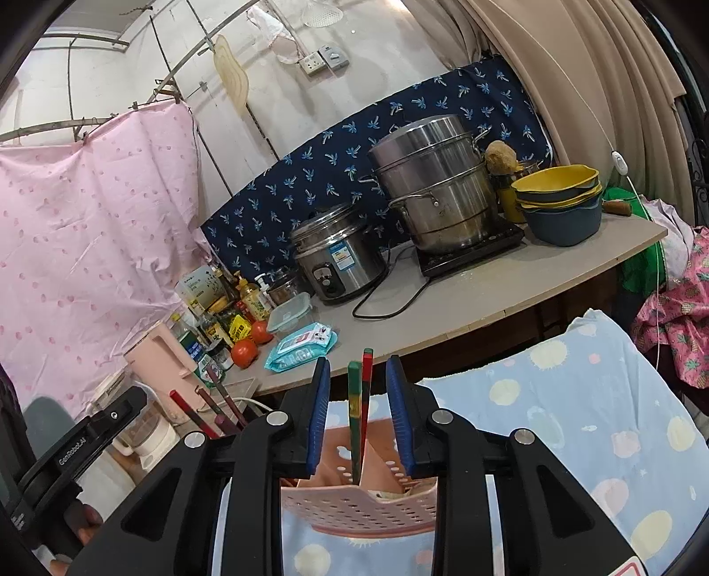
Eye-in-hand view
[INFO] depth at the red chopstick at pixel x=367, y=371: 18.7 centimeters
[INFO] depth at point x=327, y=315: 80.4 centimeters
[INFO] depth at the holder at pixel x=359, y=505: 18.0 centimeters
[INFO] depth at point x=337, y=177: 92.5 centimeters
